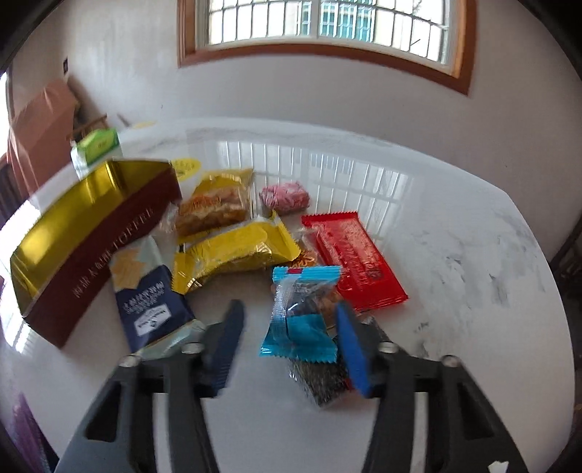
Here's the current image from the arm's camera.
is the camera less than 20cm away from the point at 341,344 yes
From the camera's point of view, is the dark speckled packet at 320,378 more than 13cm away? no
Report the depth value at the point at 265,406. No need to be exact. 11cm
how far the dark speckled packet at 320,378 from the light blue packet at 304,313
No need to be exact. 4cm
How far is the point at 424,157 from where the picture was taken? No need to be exact. 40cm
how far away is the light blue packet at 304,313 from the camera in this shot
No need to be exact. 11cm
